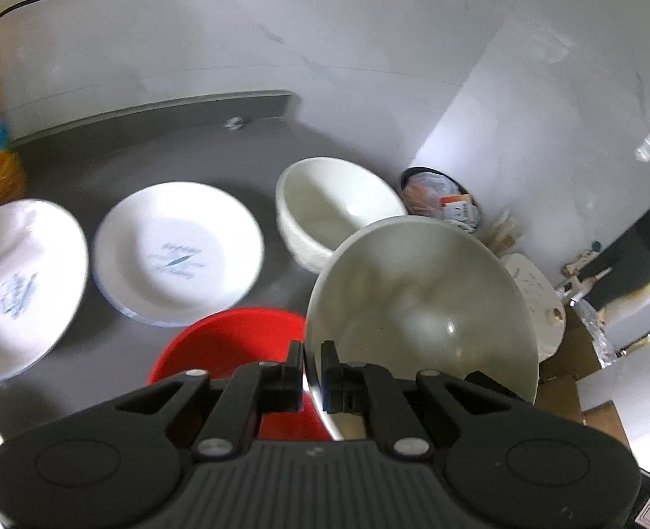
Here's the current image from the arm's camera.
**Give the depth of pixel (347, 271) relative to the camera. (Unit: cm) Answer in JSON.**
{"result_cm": 17.5}

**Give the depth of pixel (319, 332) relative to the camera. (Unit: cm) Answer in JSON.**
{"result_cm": 15.2}

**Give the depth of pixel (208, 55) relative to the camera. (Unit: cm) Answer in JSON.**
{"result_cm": 38.2}

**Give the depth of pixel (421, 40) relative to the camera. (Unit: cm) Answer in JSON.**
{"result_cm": 57.1}

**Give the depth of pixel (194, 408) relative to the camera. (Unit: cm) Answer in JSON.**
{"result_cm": 7.6}

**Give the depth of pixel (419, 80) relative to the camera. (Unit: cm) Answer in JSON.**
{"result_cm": 68.8}

